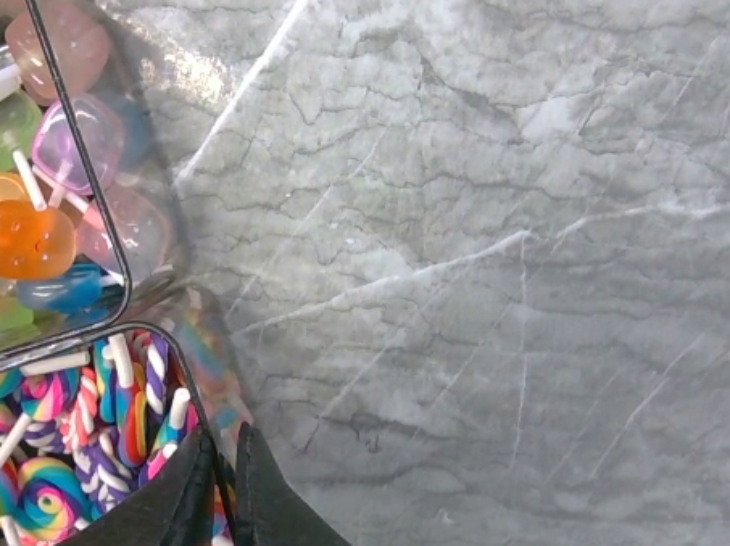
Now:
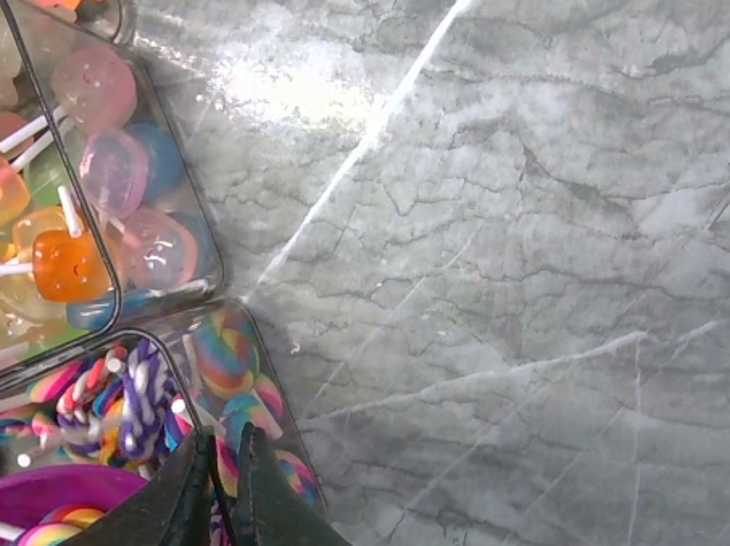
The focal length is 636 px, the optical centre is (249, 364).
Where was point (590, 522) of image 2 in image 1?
[486, 411]
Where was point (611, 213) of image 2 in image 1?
[498, 120]
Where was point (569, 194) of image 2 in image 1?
[462, 102]
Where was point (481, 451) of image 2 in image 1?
[389, 354]
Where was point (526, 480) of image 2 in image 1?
[430, 378]
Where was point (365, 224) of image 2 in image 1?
[272, 134]
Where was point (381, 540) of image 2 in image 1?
[297, 451]
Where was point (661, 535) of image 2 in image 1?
[545, 416]
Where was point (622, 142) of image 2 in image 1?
[507, 52]
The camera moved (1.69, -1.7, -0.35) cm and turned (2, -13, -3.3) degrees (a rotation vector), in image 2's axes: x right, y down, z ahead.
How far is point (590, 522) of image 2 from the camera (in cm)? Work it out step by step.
In image 1: (486, 411)
Lens distortion: small
Without the rotation = (486, 411) rotated by (-2, 13, 3.3) degrees = (666, 460)
Shift in x = 666 - 590 = 76 px
Pixels from centre = 666 - 249 = 417 px
Depth = (focal length * move right - pixels from centre * move ahead) / shift = (636 * 1.69 - 417 * (-0.35)) / 76 = (1074.84 - (-145.95)) / 76 = 1220.79 / 76 = 16.1 cm
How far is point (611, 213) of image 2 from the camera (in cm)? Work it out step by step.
In image 1: (498, 120)
Lens distortion: small
Without the rotation = (498, 120) rotated by (-2, 13, 3.3) degrees = (695, 136)
Shift in x = 695 - 611 = 84 px
Pixels from centre = 695 - 249 = 446 px
Depth = (focal length * move right - pixels from centre * move ahead) / shift = (636 * 1.69 - 446 * (-0.35)) / 84 = (1074.84 - (-156.1)) / 84 = 1230.94 / 84 = 14.7 cm
